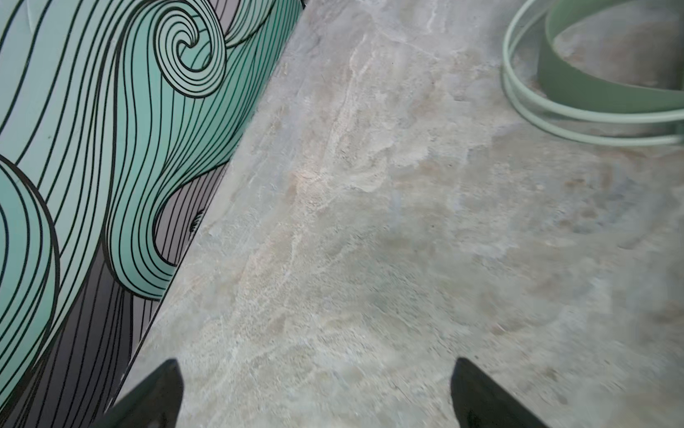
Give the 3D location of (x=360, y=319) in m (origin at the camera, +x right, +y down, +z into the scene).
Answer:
(0.015, 0.083, 0.236)

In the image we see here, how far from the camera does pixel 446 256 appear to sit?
0.788ft

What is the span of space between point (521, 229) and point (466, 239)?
0.130 ft

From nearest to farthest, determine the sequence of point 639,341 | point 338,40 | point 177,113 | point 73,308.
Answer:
point 639,341 < point 73,308 < point 177,113 < point 338,40

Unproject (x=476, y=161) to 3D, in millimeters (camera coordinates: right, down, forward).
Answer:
(121, -45, 265)

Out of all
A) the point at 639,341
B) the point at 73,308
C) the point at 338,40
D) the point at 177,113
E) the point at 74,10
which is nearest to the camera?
the point at 639,341

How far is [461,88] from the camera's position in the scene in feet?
0.983

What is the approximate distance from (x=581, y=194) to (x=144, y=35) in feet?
1.409

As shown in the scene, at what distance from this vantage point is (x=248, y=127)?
364 mm

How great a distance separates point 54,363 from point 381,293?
33.2cm

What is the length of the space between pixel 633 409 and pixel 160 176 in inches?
17.43

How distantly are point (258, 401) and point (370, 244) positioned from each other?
0.514ft

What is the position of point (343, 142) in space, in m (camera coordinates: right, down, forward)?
(0.000, -0.074, 0.314)

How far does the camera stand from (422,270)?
0.240 metres

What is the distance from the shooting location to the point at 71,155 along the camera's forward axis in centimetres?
23.8

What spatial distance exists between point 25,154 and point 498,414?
348 mm

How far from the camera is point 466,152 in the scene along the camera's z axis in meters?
0.271

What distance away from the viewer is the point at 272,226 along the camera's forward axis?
29.4cm

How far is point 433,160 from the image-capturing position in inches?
10.90

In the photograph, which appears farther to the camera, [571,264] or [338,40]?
[338,40]

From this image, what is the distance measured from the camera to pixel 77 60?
230 millimetres

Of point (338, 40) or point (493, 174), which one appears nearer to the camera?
point (493, 174)

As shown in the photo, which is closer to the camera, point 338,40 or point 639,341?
point 639,341
